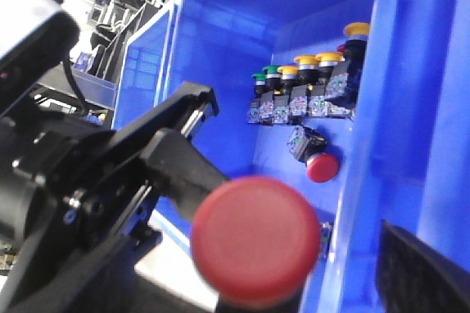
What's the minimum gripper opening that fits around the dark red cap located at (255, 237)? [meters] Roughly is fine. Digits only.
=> 0.03
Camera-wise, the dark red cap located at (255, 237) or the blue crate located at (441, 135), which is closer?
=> dark red cap
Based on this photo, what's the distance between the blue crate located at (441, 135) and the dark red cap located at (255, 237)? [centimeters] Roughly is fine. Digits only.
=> 10
